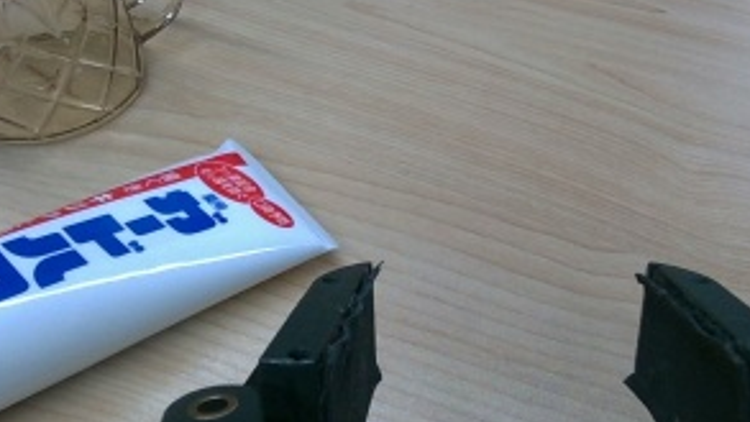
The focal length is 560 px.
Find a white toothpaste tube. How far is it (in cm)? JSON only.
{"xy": [75, 285], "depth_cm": 13.7}
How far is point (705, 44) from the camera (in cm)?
25.5
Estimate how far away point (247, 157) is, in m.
0.185
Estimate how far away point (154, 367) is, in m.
0.154
